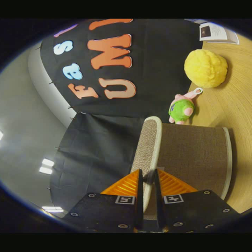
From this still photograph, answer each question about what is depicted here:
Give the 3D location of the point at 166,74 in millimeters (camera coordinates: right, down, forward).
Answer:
(233, -368, 604)

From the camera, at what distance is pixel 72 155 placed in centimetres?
108.5

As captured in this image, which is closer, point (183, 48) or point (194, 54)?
point (194, 54)

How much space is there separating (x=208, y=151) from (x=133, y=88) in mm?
751

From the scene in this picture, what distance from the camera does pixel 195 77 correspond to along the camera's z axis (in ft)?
0.746

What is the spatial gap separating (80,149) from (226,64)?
4.191 ft

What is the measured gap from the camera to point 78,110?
1.285m

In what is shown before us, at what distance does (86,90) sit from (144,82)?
0.528m

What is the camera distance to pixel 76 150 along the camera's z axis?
1114 millimetres

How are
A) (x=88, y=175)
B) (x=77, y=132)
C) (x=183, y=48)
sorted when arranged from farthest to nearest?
(x=77, y=132), (x=88, y=175), (x=183, y=48)

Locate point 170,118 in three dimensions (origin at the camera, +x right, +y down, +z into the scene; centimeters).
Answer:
(22.2, -4.7, 54.3)

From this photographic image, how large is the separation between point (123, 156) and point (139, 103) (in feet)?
1.842

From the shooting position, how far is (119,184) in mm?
100

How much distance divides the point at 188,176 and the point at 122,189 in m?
0.105

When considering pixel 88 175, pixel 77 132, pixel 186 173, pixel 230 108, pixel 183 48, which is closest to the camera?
pixel 186 173

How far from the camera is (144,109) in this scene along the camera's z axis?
0.991 metres

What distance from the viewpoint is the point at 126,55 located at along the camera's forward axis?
0.560 meters

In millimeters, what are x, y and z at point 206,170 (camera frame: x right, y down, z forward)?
(120, 79, 129)

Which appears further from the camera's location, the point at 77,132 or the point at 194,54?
the point at 77,132

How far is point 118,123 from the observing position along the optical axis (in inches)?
47.71

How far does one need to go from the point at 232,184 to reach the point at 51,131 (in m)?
2.249

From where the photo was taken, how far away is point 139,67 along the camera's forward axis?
0.623 metres

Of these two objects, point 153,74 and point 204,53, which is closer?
point 204,53
